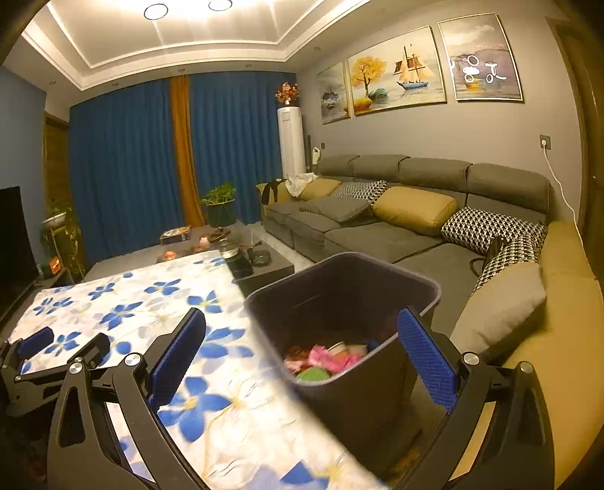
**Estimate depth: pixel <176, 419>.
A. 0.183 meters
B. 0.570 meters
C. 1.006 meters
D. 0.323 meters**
A

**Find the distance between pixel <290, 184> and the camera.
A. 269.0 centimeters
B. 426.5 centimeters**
A

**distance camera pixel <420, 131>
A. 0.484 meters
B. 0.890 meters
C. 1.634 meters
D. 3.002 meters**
C

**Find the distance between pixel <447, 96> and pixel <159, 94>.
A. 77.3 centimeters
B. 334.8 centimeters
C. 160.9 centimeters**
B

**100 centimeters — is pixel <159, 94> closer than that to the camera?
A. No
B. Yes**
A

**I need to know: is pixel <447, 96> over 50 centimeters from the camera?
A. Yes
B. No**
A

